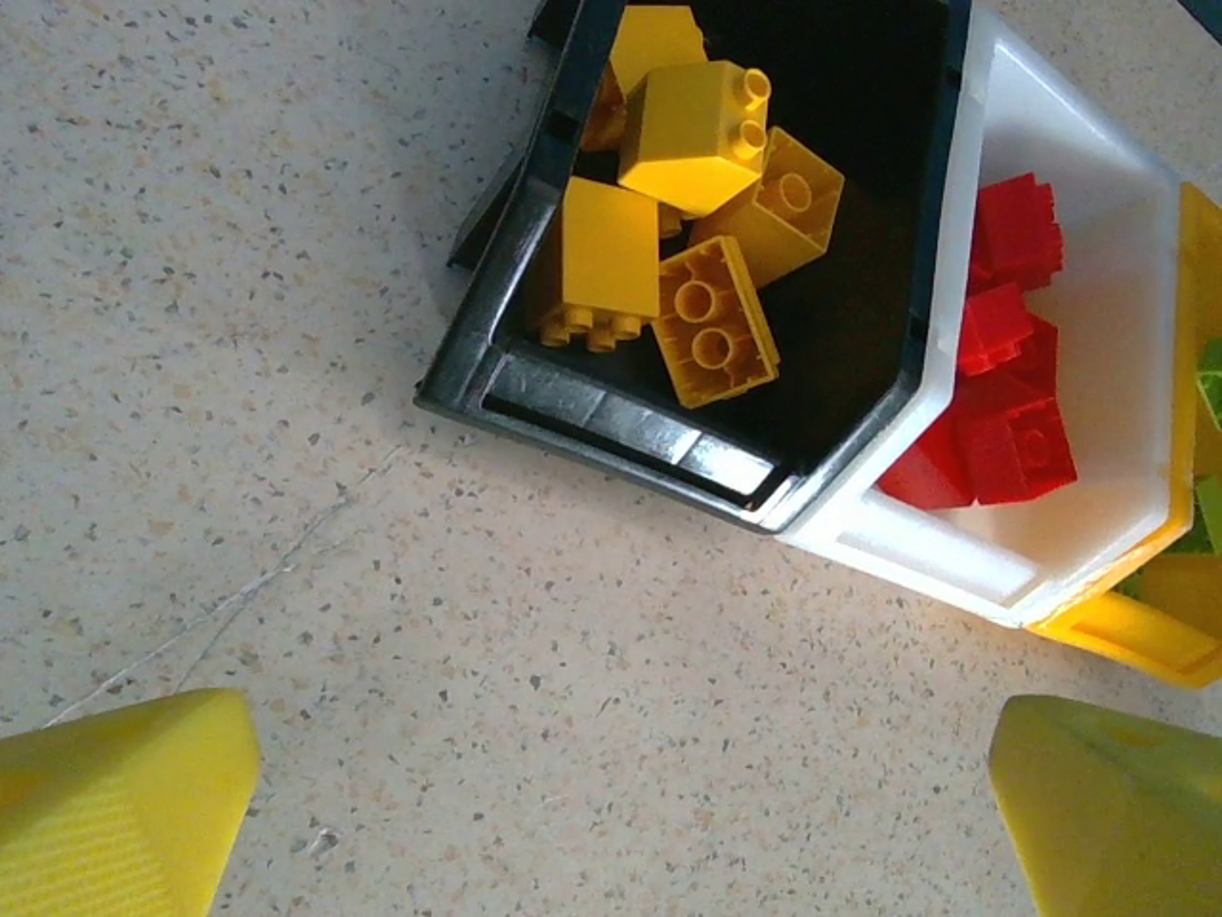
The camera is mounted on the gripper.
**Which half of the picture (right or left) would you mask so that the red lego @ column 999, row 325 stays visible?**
left

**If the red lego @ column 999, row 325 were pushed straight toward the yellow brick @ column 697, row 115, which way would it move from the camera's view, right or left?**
left

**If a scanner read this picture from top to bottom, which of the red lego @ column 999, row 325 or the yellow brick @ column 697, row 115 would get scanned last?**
the red lego

